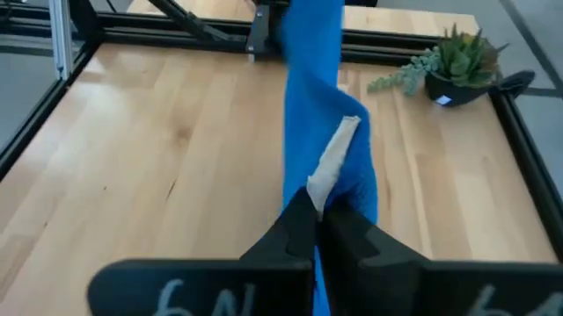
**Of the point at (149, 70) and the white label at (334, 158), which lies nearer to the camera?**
The white label at (334, 158), it seems.

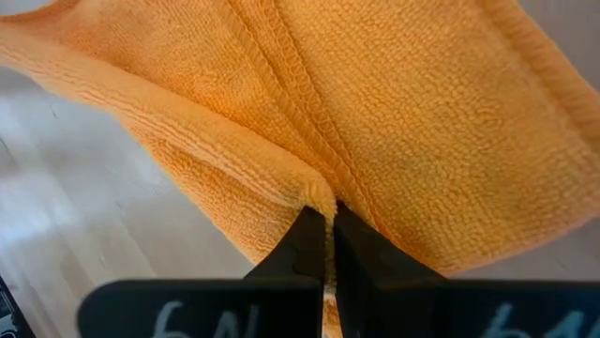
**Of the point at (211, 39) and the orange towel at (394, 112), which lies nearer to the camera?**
The orange towel at (394, 112), it seems.

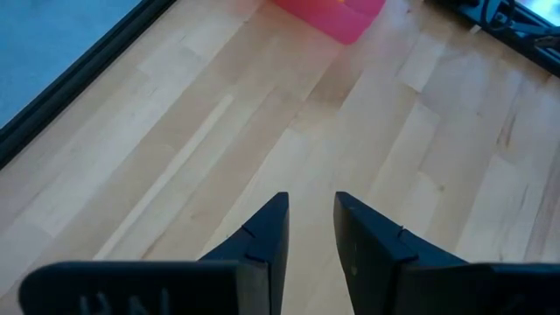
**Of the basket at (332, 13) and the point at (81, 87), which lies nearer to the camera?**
The point at (81, 87), it seems.

